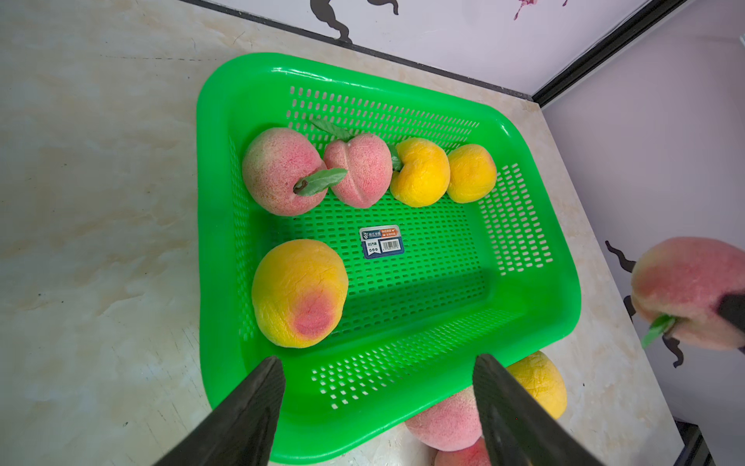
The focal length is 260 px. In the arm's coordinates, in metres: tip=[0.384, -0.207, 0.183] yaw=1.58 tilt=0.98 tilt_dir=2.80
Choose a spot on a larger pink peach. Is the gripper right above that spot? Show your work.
Larger pink peach: at (283, 157)
Spot straight below the gripper: (293, 361)
Gap right in the image ~ -0.038 m
Gap up in the image ~ 0.135 m
Image right, in the arm's axes = (cos(yaw), sin(yaw)) = (cos(1.58), sin(1.58)) = (-0.009, 1.000)
Image up, in the arm's axes = (-sin(yaw), cos(yaw)) = (-1.000, -0.009)
Move = gap right * image right + gap up * image up = -0.038 * (-0.009, 1.000) + 0.135 * (-1.000, -0.009) = (-0.135, -0.039) m
Target = tip + move = (0.384, -0.207) + (-0.135, -0.039) = (0.249, -0.246) m
Length of the move = sqrt((-0.135)**2 + (-0.039)**2) = 0.141 m
Lined up (within 0.02 m)? 0.141 >= 0.02, so no
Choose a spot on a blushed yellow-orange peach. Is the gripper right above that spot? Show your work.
Blushed yellow-orange peach: at (301, 280)
Spot straight below the gripper: (293, 361)
Gap right in the image ~ -0.015 m (as if seen from straight overhead; perspective puts the point's pixel right of the landing spot)
Gap up in the image ~ 0.047 m
Image right, in the arm's axes = (cos(yaw), sin(yaw)) = (cos(1.58), sin(1.58)) = (-0.009, 1.000)
Image up, in the arm's axes = (-sin(yaw), cos(yaw)) = (-1.000, -0.009)
Move = gap right * image right + gap up * image up = -0.015 * (-0.009, 1.000) + 0.047 * (-1.000, -0.009) = (-0.047, -0.015) m
Target = tip + move = (0.384, -0.207) + (-0.047, -0.015) = (0.337, -0.222) m
Length of the move = sqrt((-0.047)**2 + (-0.015)**2) = 0.049 m
Lined up (within 0.02 m)? 0.049 >= 0.02, so no
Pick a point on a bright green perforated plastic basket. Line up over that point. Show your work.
Bright green perforated plastic basket: at (479, 290)
Spot straight below the gripper: (293, 361)
Gap right in the image ~ 0.241 m
Gap up in the image ~ 0.077 m
Image right, in the arm's axes = (cos(yaw), sin(yaw)) = (cos(1.58), sin(1.58)) = (-0.009, 1.000)
Image up, in the arm's axes = (-sin(yaw), cos(yaw)) = (-1.000, -0.009)
Move = gap right * image right + gap up * image up = 0.241 * (-0.009, 1.000) + 0.077 * (-1.000, -0.009) = (-0.079, 0.240) m
Target = tip + move = (0.384, -0.207) + (-0.079, 0.240) = (0.305, 0.033) m
Length of the move = sqrt((-0.079)**2 + 0.240**2) = 0.253 m
Lined up before the move (within 0.02 m)? 0.253 >= 0.02, so no
